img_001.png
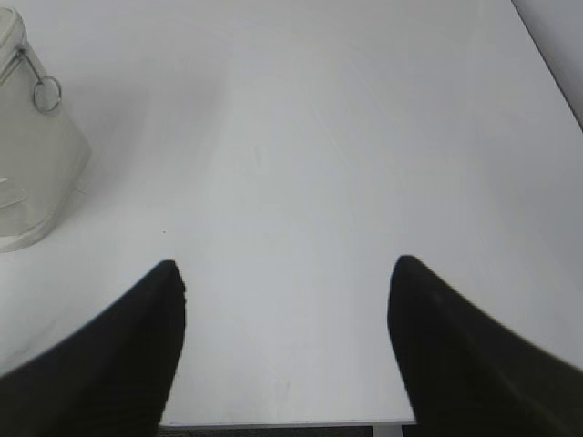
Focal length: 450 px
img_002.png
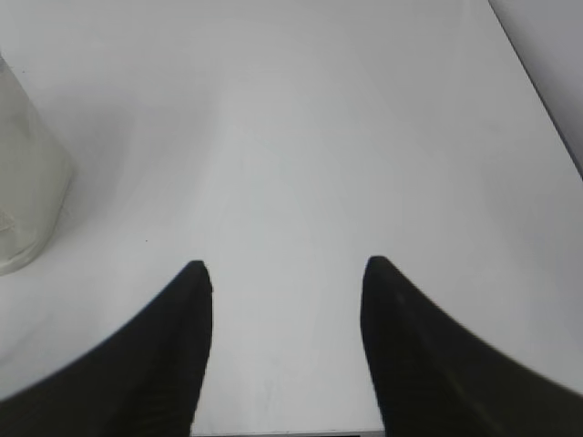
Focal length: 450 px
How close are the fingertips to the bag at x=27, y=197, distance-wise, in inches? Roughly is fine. 13 inches
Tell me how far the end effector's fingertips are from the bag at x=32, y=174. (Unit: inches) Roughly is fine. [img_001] 12 inches
